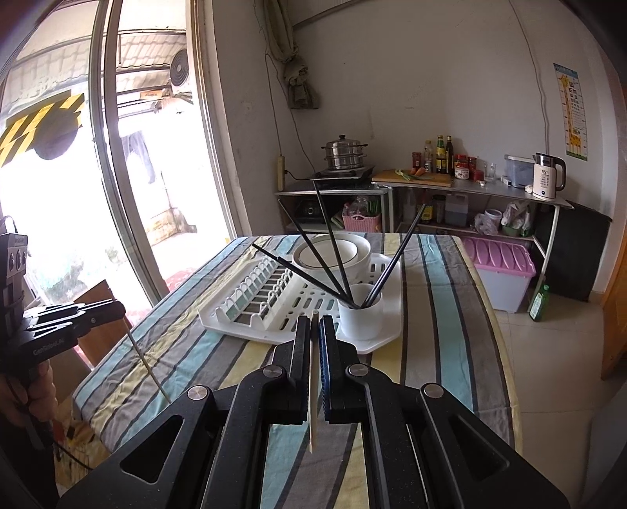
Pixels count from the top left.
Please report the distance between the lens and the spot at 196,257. 254.4 centimeters.
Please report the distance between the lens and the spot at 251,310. 46.1 centimeters.
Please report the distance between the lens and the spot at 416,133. 134.6 centimeters.
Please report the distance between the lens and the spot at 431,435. 5.0 centimeters.
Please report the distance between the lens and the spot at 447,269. 48.3 centimeters.
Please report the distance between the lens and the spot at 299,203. 167.9 centimeters.
